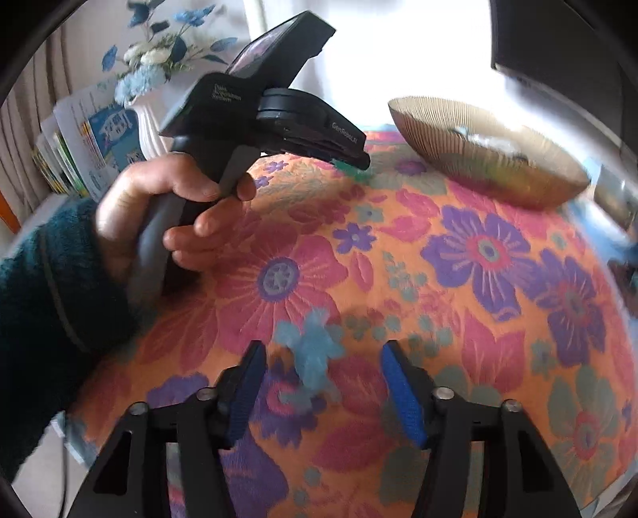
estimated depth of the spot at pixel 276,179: 26 centimeters.
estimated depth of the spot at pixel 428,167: 25 centimeters.
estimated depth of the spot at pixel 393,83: 32 centimeters.
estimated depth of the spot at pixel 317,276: 16 centimeters.
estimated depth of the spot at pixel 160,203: 11 centimeters.
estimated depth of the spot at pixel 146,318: 15 centimeters.
